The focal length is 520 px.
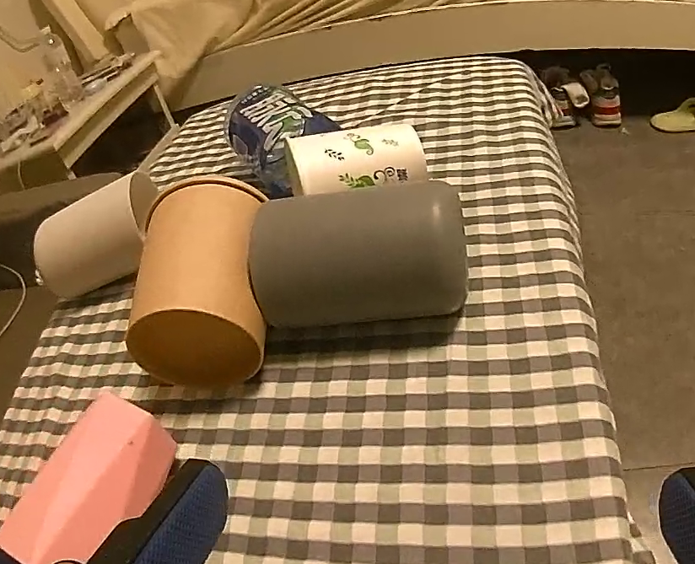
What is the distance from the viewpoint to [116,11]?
1338 millimetres

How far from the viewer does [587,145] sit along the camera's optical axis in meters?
1.221

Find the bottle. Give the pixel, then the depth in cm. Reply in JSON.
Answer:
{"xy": [270, 126], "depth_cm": 35.7}

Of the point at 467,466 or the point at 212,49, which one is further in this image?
the point at 212,49

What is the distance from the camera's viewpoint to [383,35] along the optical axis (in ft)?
3.908

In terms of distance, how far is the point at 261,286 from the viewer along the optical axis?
25.3cm

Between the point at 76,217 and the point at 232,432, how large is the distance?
0.211 metres

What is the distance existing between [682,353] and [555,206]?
625 millimetres

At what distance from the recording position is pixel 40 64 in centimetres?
126.0

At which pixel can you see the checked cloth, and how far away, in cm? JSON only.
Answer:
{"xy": [405, 467], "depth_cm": 21.8}

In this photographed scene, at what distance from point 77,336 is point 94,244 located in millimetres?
71

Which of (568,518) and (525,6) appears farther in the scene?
(525,6)

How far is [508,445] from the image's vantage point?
21.1 cm

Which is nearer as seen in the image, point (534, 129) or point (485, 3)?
point (534, 129)

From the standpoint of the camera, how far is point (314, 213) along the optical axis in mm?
252

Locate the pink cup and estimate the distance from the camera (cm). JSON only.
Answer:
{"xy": [88, 492], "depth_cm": 19.0}

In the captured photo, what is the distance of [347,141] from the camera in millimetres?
315

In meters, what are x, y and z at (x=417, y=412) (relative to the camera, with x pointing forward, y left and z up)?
(0.236, -0.032, -0.061)

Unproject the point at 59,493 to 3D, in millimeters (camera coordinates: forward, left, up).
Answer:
(186, 129, -86)

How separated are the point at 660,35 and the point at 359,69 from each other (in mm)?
769
